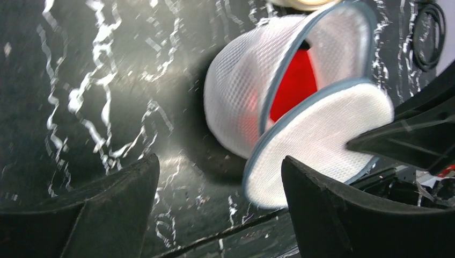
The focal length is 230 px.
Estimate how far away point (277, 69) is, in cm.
16.8
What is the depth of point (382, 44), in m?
0.448
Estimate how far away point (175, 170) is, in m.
0.271
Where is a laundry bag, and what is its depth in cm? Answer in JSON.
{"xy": [280, 66], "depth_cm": 16.7}
